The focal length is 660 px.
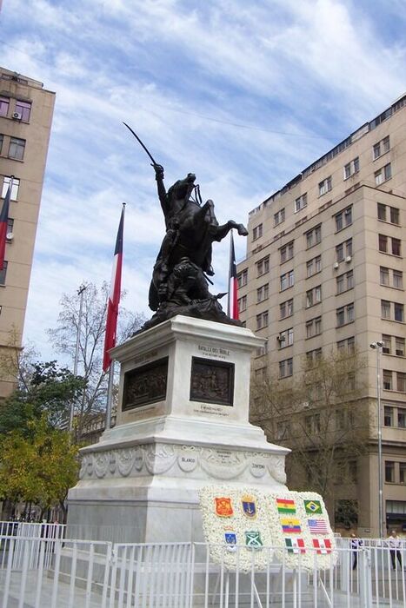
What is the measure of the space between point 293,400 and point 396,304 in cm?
1342

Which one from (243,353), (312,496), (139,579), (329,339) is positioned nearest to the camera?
(139,579)

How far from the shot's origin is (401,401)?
5134 centimetres

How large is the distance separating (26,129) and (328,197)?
3146 centimetres

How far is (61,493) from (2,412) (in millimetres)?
5013

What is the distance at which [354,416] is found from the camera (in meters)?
45.0

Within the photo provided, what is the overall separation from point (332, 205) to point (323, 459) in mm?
23895

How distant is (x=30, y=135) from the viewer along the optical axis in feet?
157

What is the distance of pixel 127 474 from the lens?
1079 centimetres

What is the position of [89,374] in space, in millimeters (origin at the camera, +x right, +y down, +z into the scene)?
(-6383, 4002, 37156)

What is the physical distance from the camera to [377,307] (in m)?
52.0

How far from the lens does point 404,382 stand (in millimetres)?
52406

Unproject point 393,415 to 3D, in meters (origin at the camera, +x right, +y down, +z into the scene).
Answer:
(14.74, 8.65, 50.94)

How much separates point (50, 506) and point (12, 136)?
1067 inches

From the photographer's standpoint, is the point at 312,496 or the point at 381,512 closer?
the point at 312,496

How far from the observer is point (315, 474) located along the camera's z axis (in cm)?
4394

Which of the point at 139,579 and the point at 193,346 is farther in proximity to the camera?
the point at 193,346

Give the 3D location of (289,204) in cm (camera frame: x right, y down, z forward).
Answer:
(945, -1093, 7225)

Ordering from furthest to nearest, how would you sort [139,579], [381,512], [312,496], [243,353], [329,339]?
[329,339] > [381,512] > [243,353] > [312,496] > [139,579]

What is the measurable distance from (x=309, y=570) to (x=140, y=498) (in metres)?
2.64

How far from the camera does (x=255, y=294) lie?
6900 centimetres

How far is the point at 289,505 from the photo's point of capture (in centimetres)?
959

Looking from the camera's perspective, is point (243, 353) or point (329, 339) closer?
point (243, 353)
